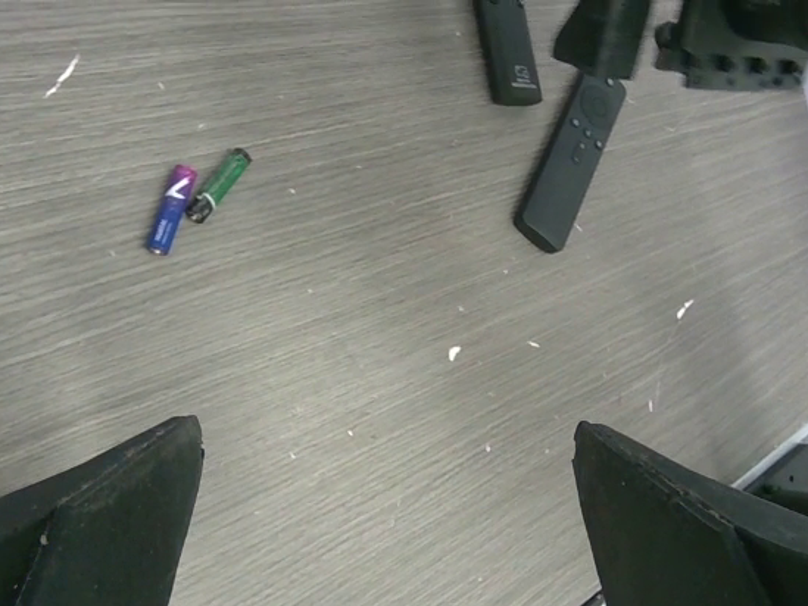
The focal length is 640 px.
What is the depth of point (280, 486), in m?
0.319
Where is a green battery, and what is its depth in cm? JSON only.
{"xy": [225, 175], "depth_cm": 30.7}
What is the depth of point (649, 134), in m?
0.497
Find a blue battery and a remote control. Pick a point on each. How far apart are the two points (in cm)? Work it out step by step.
Blue battery: at (178, 191), depth ≈ 29.4 cm
Remote control: at (560, 183), depth ≈ 42.3 cm
Gap in the image plane ≈ 21.3 cm
Depth gap = 42.3 - 29.4 = 12.9 cm
Distance = sqrt(gap in the image plane^2 + depth gap^2) = sqrt(21.3^2 + 12.9^2) = 24.9 cm
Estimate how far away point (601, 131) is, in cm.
44.6
